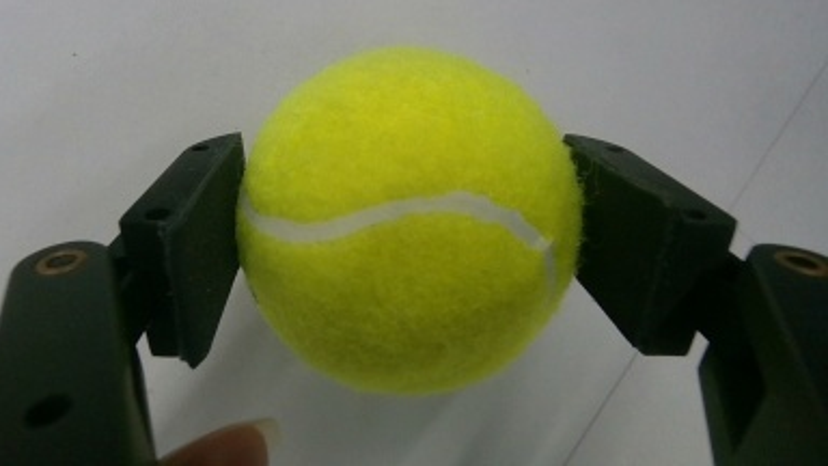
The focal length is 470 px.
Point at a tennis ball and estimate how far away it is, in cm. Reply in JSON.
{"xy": [410, 201], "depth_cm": 7.9}
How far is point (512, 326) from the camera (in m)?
0.085
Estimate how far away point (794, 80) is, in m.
0.176
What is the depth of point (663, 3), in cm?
17.7
